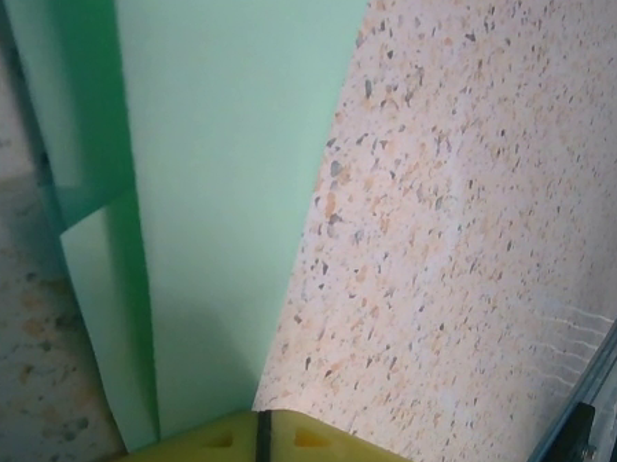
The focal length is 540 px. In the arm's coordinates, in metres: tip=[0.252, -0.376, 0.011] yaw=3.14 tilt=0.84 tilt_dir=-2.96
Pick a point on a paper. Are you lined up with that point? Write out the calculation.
Paper: at (227, 120)
Going straight down, the gripper lands at: (248, 431)
Gap right in the image ≈ -0.008 m
Gap up in the image ≈ 0.056 m
Image right, in the arm's axes = (cos(yaw), sin(yaw)) = (cos(3.14), sin(3.14)) = (-1.000, 0.002)
Image up, in the arm's axes = (-sin(yaw), cos(yaw)) = (-0.002, -1.000)
Move = gap right × image right + gap up × image up = -0.008 × (-1.000, 0.002) + 0.056 × (-0.002, -1.000) = (0.008, -0.056) m
Target = tip + move = (0.252, -0.376) + (0.008, -0.056) = (0.260, -0.432) m
Distance to move = √(0.008² + (-0.056)²) = 0.057 m
Lined up (within 0.02 m)? 0.057 ≥ 0.02, so no
